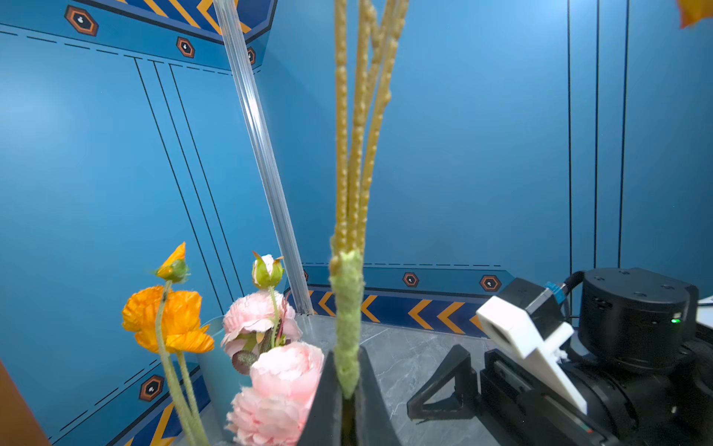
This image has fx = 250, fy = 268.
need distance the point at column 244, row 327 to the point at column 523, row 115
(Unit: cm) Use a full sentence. From the point at column 244, row 327 to the point at column 523, row 115 it is 58.5 cm.
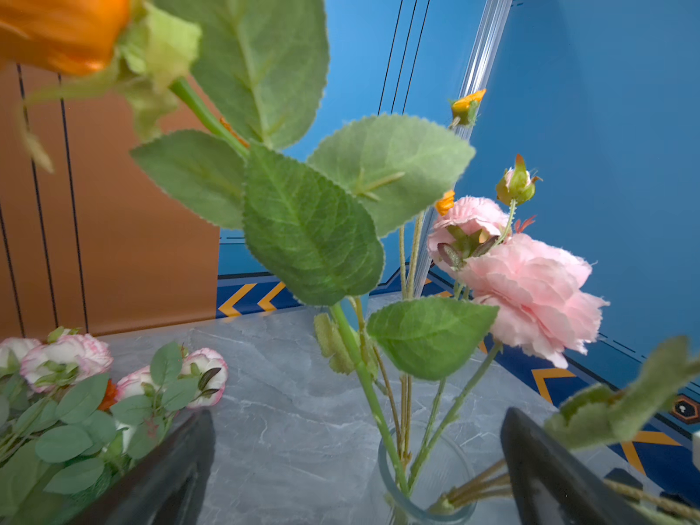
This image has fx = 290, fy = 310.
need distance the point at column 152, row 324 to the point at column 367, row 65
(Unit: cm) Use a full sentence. From the point at column 152, row 324 to the point at column 367, row 65 it is 64.6 cm.
